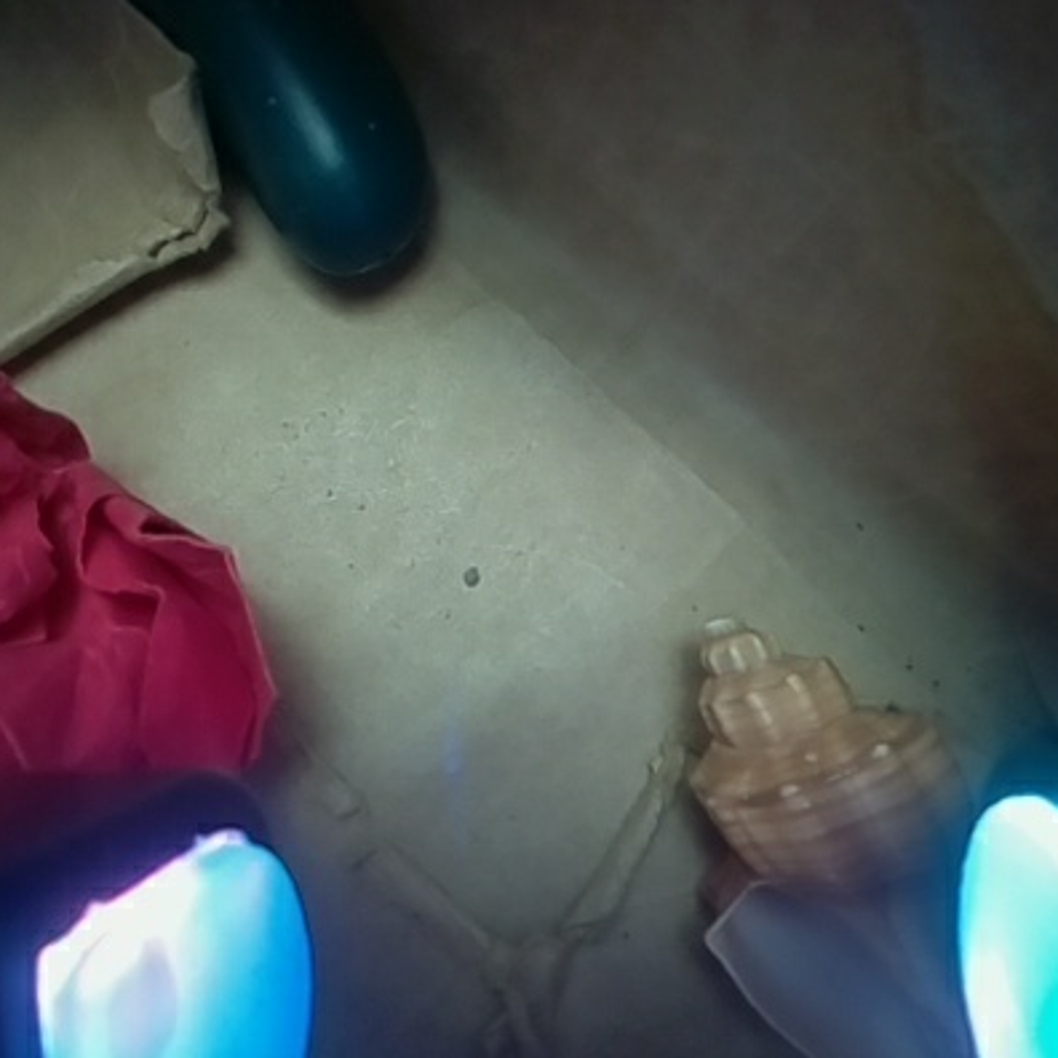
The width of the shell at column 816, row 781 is 0.027 metres.
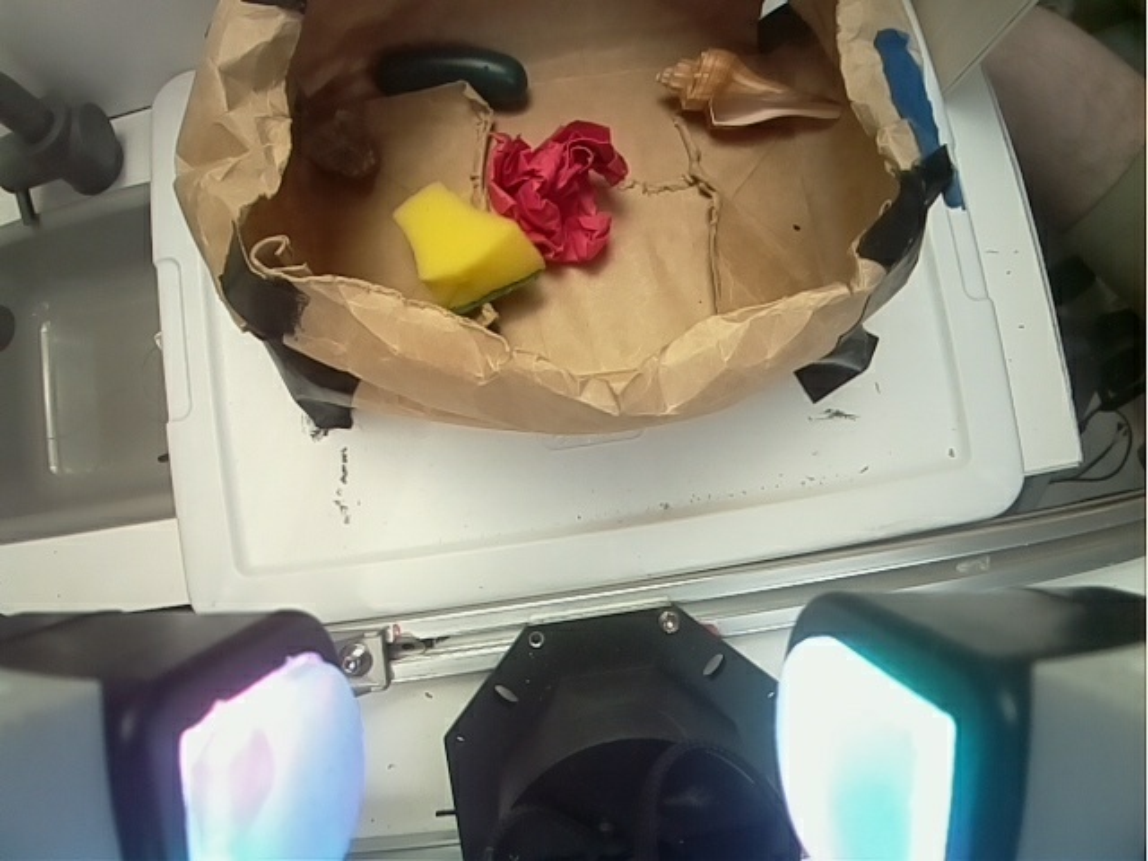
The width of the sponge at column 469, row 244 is 0.041 metres.
